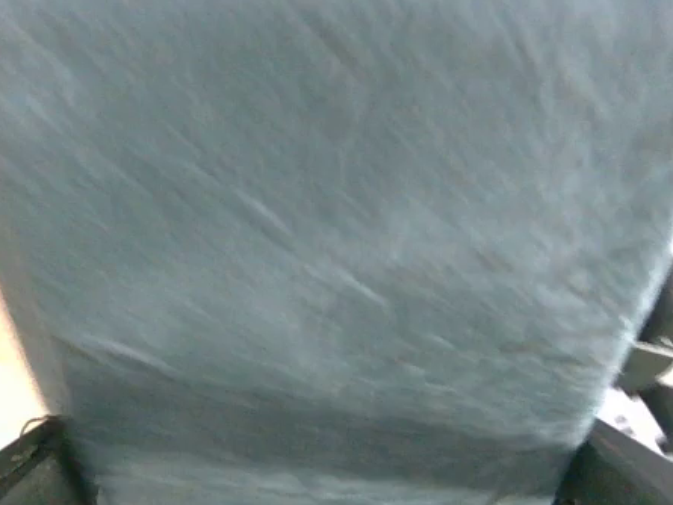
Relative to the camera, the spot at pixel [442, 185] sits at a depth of six centimetres.
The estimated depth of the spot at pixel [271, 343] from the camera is seven centimetres.
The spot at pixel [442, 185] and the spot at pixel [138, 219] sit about three centimetres from each other.
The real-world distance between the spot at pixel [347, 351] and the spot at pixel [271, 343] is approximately one centimetre.
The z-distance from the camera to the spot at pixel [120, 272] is seven centimetres.
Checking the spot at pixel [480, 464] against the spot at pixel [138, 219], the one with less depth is the spot at pixel [138, 219].
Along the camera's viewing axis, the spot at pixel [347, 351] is seven centimetres out.
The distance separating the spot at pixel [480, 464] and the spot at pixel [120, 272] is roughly five centimetres.
